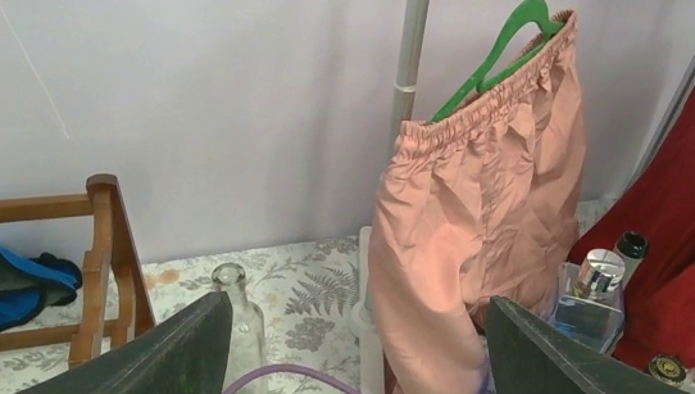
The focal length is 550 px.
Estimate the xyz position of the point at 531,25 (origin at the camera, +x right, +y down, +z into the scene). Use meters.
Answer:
(0.261, -0.242, 0.785)

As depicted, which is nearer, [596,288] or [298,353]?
[596,288]

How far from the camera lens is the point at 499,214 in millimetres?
628

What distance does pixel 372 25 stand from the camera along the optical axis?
718 millimetres

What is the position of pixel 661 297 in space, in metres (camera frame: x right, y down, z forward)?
(0.326, 0.104, 0.551)

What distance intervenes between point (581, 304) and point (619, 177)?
0.68 meters

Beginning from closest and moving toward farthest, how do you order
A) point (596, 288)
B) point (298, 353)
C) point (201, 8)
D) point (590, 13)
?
point (596, 288) → point (201, 8) → point (298, 353) → point (590, 13)

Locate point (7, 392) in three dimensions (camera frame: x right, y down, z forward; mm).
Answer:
(-414, 238, 668)

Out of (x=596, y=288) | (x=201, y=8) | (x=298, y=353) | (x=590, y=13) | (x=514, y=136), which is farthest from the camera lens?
(x=590, y=13)

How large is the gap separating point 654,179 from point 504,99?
362 mm

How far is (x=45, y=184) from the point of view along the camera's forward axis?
722mm

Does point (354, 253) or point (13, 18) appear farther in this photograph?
point (354, 253)

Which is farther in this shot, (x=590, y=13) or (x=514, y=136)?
(x=590, y=13)

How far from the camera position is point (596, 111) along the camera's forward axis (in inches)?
36.59

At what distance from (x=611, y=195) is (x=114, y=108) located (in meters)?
0.91

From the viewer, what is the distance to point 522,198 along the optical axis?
63.8cm

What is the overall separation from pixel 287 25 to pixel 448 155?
30.5cm

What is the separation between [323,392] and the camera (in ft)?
2.28

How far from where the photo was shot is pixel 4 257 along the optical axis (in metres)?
0.73

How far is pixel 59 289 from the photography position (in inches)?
29.93

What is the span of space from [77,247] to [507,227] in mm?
598

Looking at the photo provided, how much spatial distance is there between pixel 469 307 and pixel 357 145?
313 mm

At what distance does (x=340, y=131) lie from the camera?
0.80 metres
